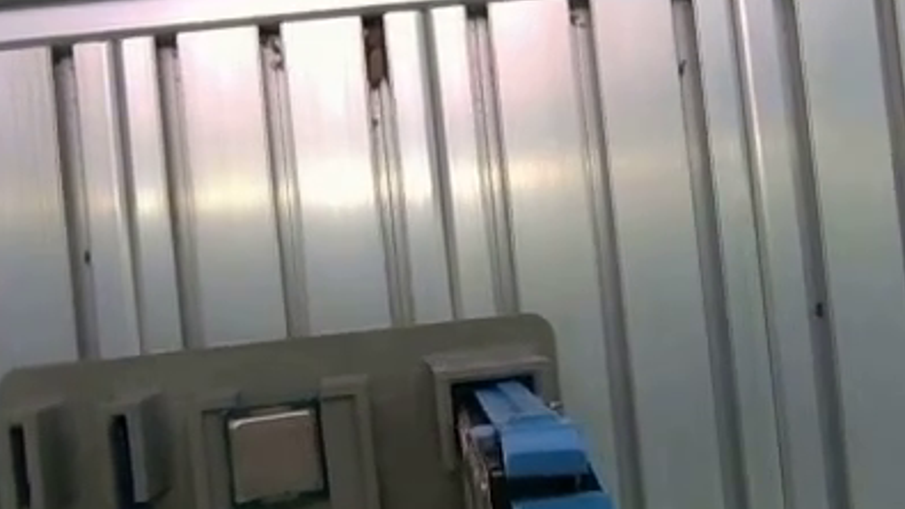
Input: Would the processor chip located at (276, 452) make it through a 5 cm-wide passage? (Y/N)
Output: Y.
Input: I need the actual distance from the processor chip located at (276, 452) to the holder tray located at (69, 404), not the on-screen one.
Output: Approximately 8.0 cm.
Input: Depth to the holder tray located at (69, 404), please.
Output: The depth is 33.5 cm.
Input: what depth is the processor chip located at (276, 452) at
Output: That's 32.7 cm.
